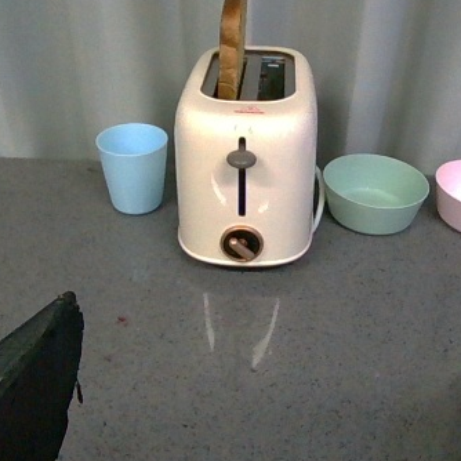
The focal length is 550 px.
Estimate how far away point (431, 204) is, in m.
0.68
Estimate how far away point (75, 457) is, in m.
0.37
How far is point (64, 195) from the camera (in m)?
0.67
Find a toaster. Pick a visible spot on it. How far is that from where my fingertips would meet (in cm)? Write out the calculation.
Where the fingertips would meet: at (306, 313), depth ≈ 10.2 cm
Toaster: at (247, 174), depth ≈ 46.9 cm
Ahead = object depth - fingertip depth = 46.9 - 10.2 = 36.7 cm
Right of the fingertips ≈ -1.7 cm
Down from the fingertips ≈ -4.0 cm
Distance = sqrt(ahead^2 + right^2 + down^2) = sqrt(36.7^2 + (-1.7)^2 + (-4.0)^2) = 37.0 cm
